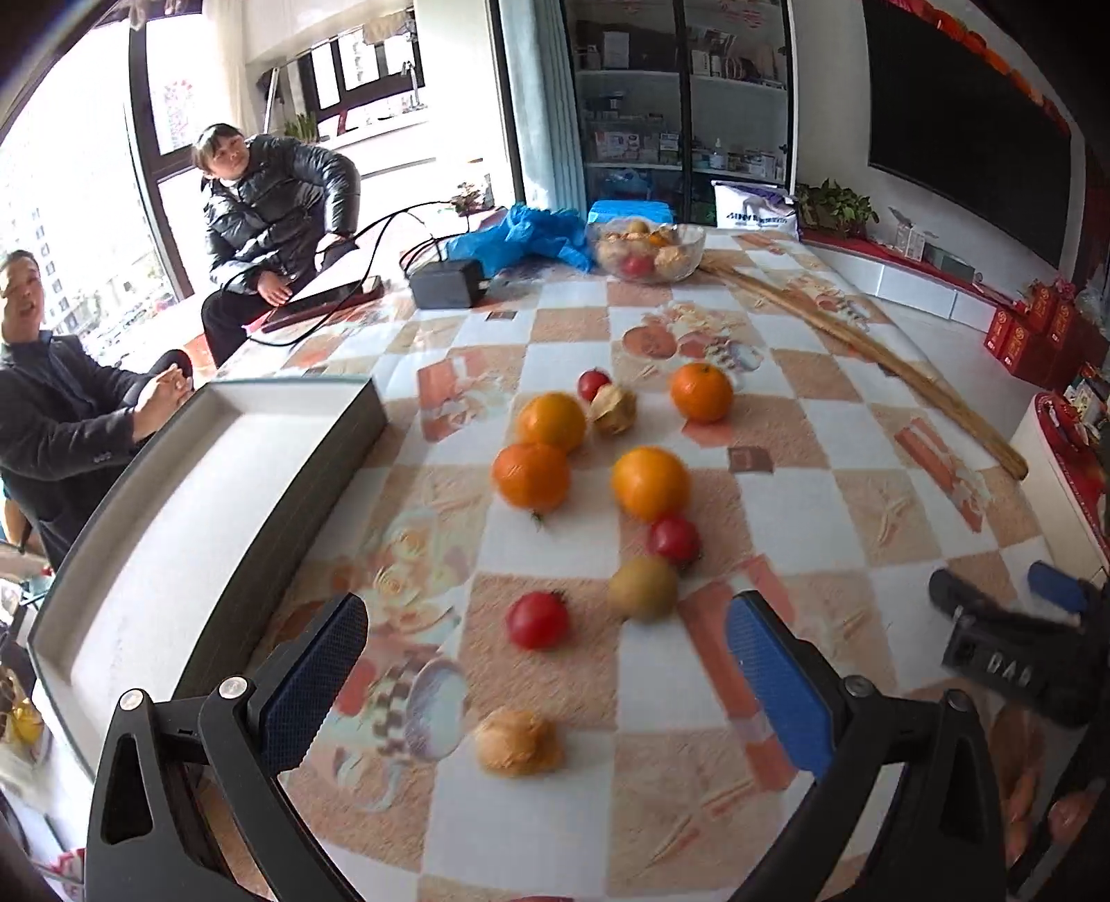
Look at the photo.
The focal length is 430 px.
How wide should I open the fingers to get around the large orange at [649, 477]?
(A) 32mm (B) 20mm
A
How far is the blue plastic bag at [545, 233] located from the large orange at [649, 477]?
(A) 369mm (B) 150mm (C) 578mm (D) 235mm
A
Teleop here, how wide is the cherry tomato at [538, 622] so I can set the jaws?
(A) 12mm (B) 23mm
B
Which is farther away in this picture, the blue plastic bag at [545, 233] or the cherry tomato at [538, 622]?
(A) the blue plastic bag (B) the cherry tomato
A
